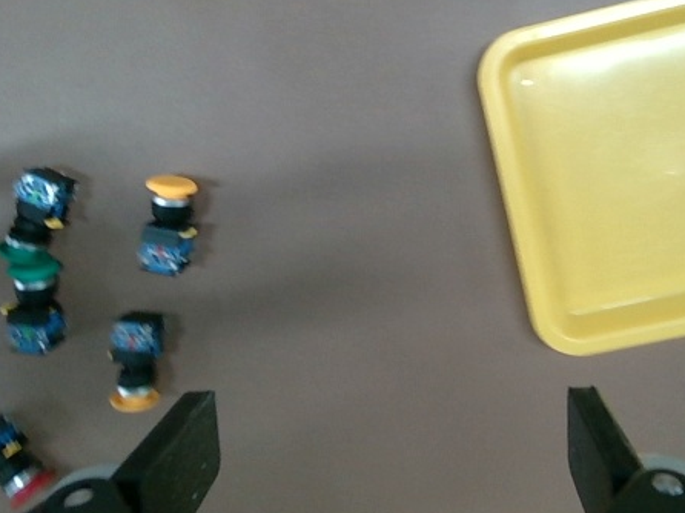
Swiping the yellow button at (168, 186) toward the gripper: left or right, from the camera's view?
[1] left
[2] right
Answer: 2
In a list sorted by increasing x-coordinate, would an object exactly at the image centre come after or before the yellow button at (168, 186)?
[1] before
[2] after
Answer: 2
